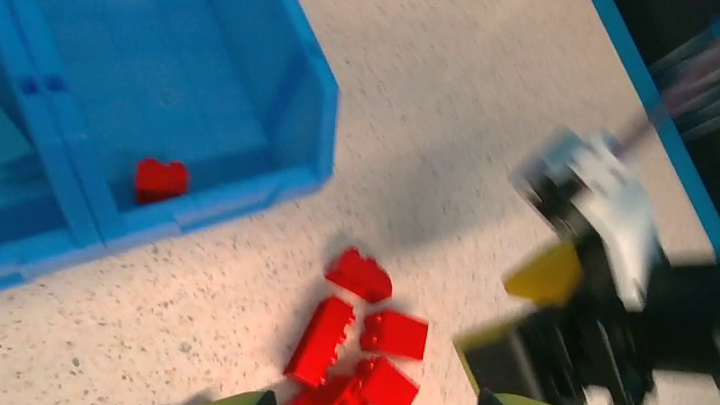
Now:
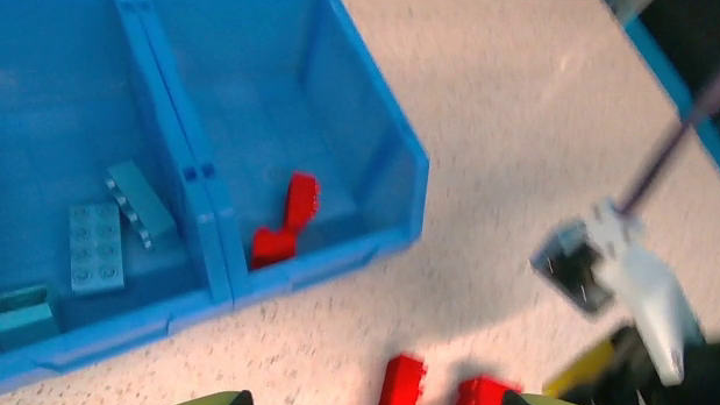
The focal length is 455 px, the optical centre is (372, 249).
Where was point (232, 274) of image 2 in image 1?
[96, 211]
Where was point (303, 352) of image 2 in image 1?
[201, 295]
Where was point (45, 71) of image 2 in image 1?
out of view
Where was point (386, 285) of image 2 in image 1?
[298, 224]
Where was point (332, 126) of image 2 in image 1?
[238, 42]
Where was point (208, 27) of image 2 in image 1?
out of view
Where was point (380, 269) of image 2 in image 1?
[292, 206]
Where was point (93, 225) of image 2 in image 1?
out of view
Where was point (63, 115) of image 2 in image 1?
out of view
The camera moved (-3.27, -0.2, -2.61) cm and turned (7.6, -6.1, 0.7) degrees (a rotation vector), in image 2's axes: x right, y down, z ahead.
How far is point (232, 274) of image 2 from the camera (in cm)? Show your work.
Match in image 1: (96, 211)
Lens distortion: small
Without the rotation = (96, 211) rotated by (-7.6, 6.1, -0.7) degrees = (159, 275)
Parallax in x = 159 - 232 = -73 px
Pixels from centre = 159 - 372 = -213 px
Depth = (focal length * move right - pixels from centre * move ahead) / parallax = (455 * (-3.27) - (-213) * (-2.61)) / (-73) = (-1487.85 - 555.93) / (-73) = -2043.78 / (-73) = 28.0 cm
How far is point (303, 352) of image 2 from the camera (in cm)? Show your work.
Match in image 1: (201, 295)
Lens distortion: small
Without the rotation = (201, 295) rotated by (-7.6, 6.1, -0.7) degrees = (252, 356)
Parallax in x = 252 - 303 = -51 px
Pixels from centre = 252 - 372 = -120 px
Depth = (focal length * move right - pixels from centre * move ahead) / parallax = (455 * (-3.27) - (-120) * (-2.61)) / (-51) = (-1487.85 - 313.2) / (-51) = -1801.05 / (-51) = 35.3 cm
